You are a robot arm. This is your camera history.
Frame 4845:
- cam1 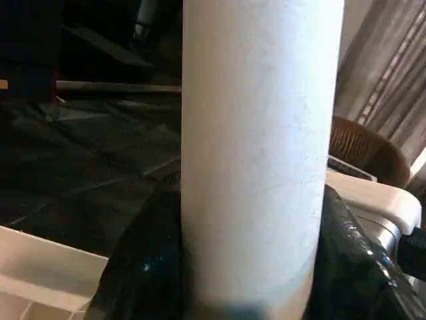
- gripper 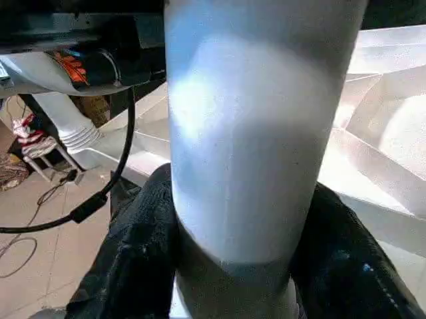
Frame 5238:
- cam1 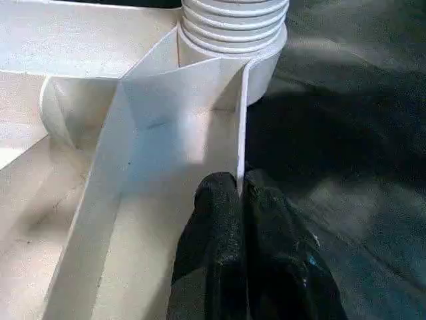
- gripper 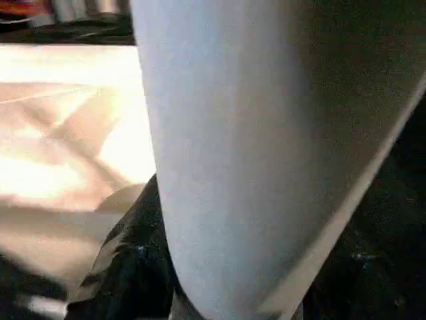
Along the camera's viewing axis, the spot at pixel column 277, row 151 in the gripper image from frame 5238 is 0.046 metres out.
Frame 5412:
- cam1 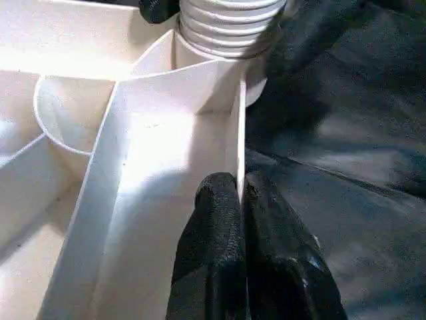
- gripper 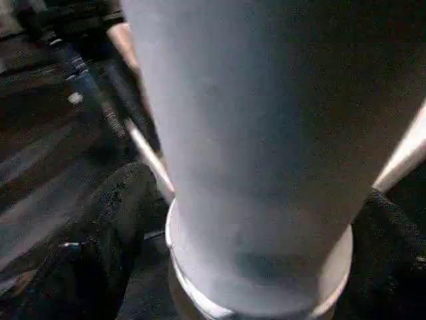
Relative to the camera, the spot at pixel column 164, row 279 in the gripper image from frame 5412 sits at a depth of 0.140 metres.
